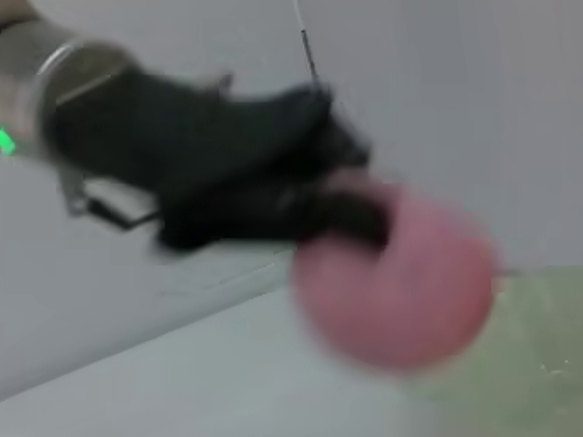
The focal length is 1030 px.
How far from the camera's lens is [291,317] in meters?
0.90

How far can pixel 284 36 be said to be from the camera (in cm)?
100.0

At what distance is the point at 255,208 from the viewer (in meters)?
0.41

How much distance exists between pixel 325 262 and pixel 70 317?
1.889ft

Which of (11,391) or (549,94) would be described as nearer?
(549,94)

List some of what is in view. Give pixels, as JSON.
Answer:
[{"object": "peach", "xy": [396, 279]}]

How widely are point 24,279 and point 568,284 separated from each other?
496 millimetres

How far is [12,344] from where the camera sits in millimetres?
912

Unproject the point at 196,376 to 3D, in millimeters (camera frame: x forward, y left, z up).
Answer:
(810, 76, -125)

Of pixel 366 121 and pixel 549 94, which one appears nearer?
pixel 549 94

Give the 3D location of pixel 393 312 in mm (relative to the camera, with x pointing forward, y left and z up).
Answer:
(385, -38, -35)

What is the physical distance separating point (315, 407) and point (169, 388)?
0.545 ft

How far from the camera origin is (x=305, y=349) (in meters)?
0.81

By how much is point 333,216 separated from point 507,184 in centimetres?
43.6

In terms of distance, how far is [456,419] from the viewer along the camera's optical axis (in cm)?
58.9

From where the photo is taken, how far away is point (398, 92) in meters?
0.90

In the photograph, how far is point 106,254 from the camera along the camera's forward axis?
0.94 meters

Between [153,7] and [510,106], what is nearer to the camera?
[510,106]
